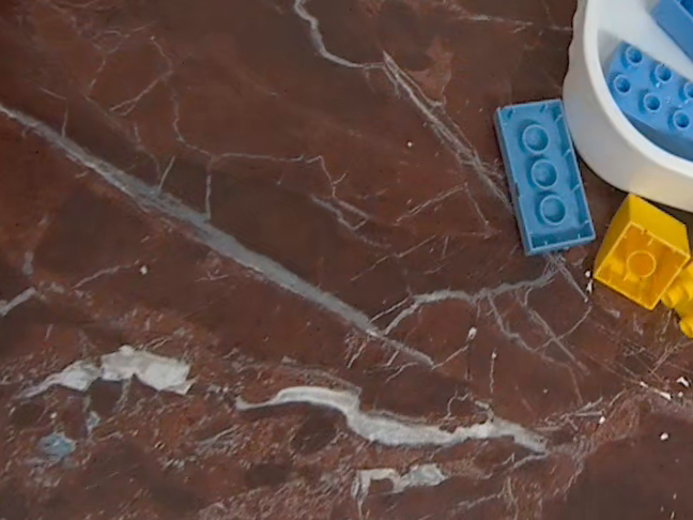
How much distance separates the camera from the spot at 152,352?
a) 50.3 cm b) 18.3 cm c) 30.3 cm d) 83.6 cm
c
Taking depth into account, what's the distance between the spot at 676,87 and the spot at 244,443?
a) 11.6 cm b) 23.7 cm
b
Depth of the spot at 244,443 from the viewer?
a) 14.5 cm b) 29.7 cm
b
